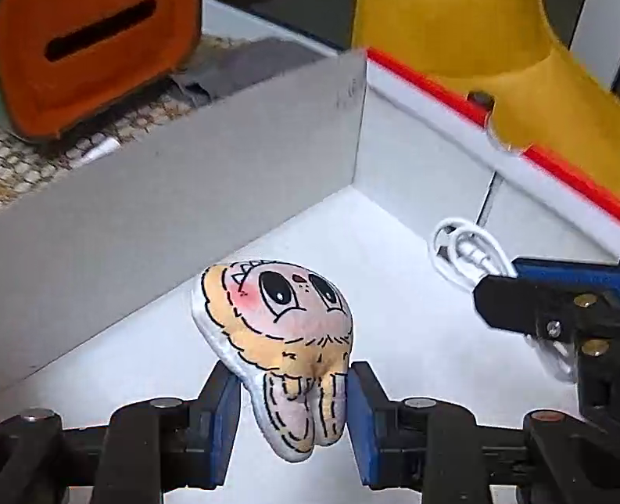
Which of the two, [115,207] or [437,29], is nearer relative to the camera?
[115,207]

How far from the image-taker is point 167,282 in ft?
1.076

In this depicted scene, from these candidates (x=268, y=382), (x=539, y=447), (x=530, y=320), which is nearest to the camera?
(x=539, y=447)

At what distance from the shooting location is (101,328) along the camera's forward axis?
0.309 metres

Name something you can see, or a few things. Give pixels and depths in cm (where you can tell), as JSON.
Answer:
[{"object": "small plush doll", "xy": [279, 333], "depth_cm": 14.1}, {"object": "cable", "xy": [463, 250]}]

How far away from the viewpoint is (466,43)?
483 millimetres

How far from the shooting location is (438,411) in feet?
0.346

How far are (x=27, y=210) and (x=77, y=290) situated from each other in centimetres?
6.0

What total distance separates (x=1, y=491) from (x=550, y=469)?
0.259ft

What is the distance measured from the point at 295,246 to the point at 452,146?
0.114 metres

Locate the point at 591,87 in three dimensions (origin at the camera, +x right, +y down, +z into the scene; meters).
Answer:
(0.288, -0.165, 0.532)

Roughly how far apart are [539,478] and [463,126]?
0.245 m

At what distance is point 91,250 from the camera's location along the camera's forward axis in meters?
0.271

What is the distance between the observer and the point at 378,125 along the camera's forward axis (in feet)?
1.170

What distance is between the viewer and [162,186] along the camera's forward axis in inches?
11.14

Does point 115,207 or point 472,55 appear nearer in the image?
point 115,207

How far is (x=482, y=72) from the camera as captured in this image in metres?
0.494

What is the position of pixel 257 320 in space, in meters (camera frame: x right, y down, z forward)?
(-0.013, 0.017, 0.142)
